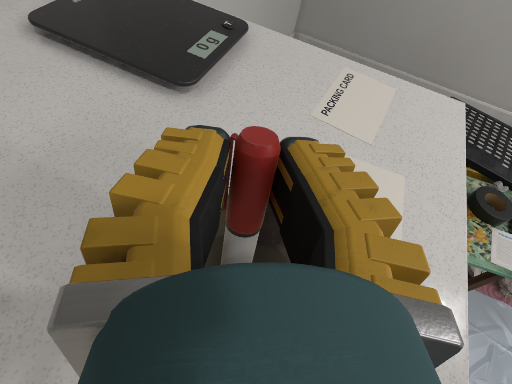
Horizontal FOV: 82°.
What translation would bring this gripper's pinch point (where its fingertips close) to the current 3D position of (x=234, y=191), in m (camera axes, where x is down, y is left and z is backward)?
(0.005, 0.007, -0.004)

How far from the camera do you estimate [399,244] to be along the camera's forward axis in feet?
0.256

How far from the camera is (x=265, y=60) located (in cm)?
39.1

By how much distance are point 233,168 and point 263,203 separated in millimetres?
21

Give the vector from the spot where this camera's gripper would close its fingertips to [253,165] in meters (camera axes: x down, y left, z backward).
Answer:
(-0.005, -0.001, 0.009)

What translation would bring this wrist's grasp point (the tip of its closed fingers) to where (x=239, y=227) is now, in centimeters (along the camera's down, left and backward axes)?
(2.1, 0.6, -1.4)

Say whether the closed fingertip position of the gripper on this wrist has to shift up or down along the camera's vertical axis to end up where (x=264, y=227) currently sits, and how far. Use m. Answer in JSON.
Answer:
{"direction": "down", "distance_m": 0.026}

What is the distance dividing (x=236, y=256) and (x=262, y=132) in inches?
2.58

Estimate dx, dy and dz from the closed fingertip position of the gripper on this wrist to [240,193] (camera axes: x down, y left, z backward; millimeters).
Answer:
(5, 5, -2)

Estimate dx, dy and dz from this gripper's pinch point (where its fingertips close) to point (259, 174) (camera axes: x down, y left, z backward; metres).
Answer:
(-0.002, -0.003, 0.006)

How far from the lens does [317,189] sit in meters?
0.094

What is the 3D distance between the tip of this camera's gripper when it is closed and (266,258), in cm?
9.1

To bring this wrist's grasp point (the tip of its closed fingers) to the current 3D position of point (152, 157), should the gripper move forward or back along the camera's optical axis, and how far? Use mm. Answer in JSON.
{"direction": "back", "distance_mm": 27}

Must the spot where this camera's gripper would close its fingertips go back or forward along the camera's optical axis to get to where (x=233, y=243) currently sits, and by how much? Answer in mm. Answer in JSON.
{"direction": "forward", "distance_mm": 23}

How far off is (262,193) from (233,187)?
1.2cm

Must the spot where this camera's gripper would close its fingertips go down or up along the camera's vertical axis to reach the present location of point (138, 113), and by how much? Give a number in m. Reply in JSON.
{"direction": "up", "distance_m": 0.076}

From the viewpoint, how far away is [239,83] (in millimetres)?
355

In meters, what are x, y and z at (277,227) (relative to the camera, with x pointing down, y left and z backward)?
(0.020, -0.012, -0.166)

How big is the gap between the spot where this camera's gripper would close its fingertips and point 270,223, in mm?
54

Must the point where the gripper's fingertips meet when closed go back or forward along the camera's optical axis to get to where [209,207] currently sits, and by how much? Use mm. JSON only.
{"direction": "back", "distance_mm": 32}
